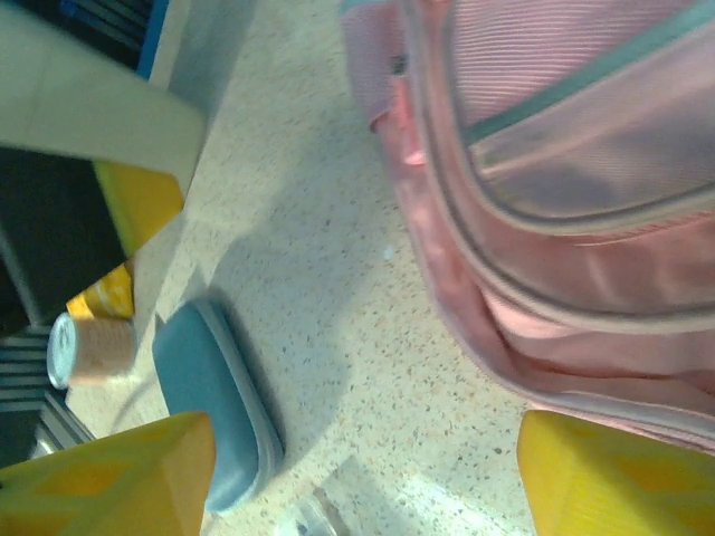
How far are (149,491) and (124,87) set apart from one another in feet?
1.440

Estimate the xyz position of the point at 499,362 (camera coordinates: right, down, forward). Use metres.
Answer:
(0.060, 0.038, 0.185)

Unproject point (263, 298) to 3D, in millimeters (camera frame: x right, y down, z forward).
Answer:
(-81, 22, 370)

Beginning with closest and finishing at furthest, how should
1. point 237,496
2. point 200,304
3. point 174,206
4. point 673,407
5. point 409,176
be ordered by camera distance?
point 673,407
point 174,206
point 409,176
point 237,496
point 200,304

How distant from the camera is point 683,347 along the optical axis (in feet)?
0.449

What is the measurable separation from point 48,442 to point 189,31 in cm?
58.2

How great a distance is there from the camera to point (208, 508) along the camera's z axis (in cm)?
32.1

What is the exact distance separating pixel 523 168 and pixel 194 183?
1.287 ft

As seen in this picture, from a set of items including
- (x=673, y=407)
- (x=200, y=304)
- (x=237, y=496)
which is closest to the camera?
(x=673, y=407)

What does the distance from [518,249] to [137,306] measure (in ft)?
1.517

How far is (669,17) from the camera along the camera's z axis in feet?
0.451

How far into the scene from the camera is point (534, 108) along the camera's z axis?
0.528 ft

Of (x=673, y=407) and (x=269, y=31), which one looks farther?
(x=269, y=31)

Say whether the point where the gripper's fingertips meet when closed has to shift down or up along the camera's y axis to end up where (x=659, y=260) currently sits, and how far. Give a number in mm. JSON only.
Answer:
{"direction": "up", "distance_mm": 38}

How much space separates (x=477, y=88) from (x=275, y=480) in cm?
29.8

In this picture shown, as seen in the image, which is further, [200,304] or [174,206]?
[200,304]

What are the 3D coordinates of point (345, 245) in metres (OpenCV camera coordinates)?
(-0.010, -0.020, 0.324)

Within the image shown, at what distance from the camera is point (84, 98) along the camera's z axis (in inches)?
15.02

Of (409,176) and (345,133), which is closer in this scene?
(409,176)

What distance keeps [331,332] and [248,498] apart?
0.133m

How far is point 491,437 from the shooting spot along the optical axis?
23.7cm

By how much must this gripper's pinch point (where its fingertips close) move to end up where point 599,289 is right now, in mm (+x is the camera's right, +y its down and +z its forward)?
(81, -29, 57)

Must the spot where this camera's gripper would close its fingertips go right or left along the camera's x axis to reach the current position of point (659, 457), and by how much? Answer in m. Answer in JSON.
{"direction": "right", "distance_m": 0.047}

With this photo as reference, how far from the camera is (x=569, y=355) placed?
16.7cm

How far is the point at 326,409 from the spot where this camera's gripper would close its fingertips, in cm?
22.7

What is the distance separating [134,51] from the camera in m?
0.630

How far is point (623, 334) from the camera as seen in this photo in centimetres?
15.0
